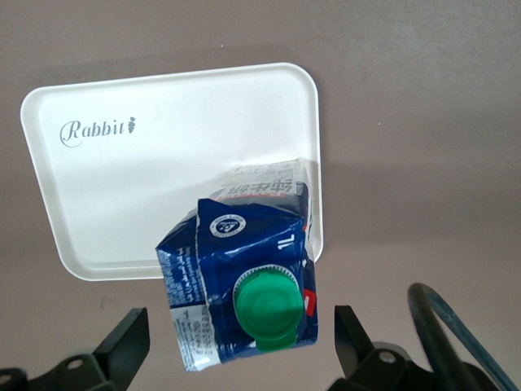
width of the green cap at (268, 308)?
=> Approximately 1.2 inches
At what distance from the camera does the green cap at (268, 308) appear?
=> Approximately 5.3 inches
The carton at (236, 244) vs the cream tray at (163, 162), which is nearer the lens?
=> The carton
